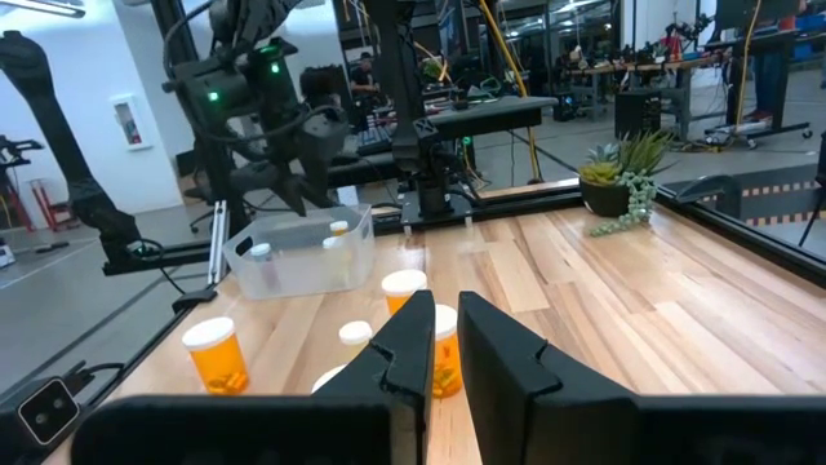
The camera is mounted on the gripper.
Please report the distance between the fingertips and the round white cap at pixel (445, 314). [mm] approx. 247 millimetres
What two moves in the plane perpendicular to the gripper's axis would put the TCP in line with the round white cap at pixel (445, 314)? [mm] right 18 millimetres / down 130 millimetres
